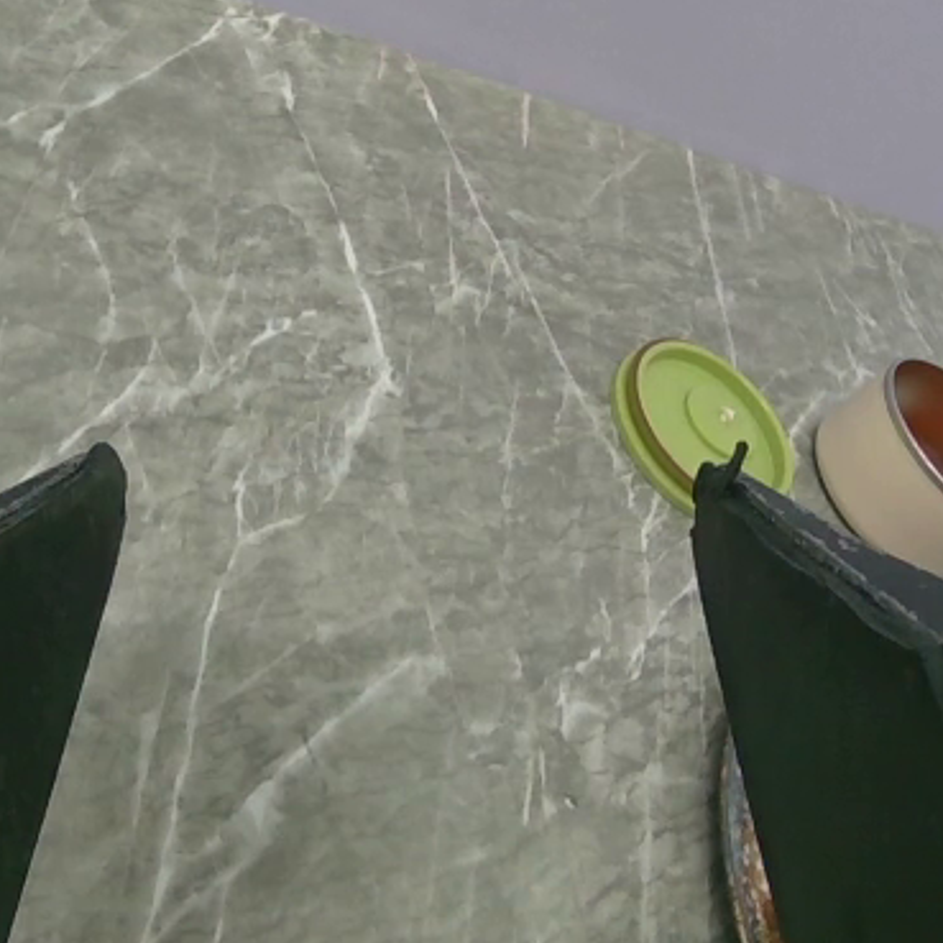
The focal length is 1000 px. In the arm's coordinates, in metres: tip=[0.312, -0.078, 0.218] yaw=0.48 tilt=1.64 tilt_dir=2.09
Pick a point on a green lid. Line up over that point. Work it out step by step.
Green lid: pixel (701, 417)
Spot straight below the gripper: (73, 863)
Gap right in the picture: about 0.261 m
Gap up in the picture: about 0.262 m
Picture right, in the arm's axes = (cos(yaw), sin(yaw)) = (cos(0.48), sin(0.48)) = (0.887, 0.462)
Picture up, in the arm's axes = (-sin(yaw), cos(yaw)) = (-0.462, 0.887)
Move = gap right * picture right + gap up * picture up = 0.261 * (0.887, 0.462) + 0.262 * (-0.462, 0.887) = (0.110, 0.353) m
New position = tip + move = (0.312, -0.078) + (0.110, 0.353) = (0.422, 0.275) m
Length of the move = sqrt(0.110^2 + 0.353^2) = 0.370 m
Lined up to begin with (within 0.02 m)? 0.370 >= 0.02, so no
